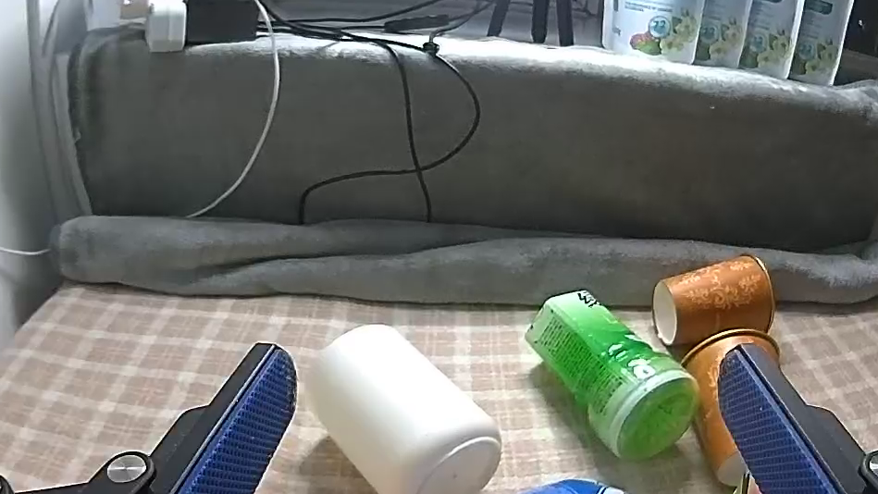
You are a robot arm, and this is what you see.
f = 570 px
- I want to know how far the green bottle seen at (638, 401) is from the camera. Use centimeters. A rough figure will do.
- 30 cm
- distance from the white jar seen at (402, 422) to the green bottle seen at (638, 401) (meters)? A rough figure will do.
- 0.13 m
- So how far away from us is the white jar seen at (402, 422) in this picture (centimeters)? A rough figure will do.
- 25 cm
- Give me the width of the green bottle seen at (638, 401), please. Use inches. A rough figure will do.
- 2 in
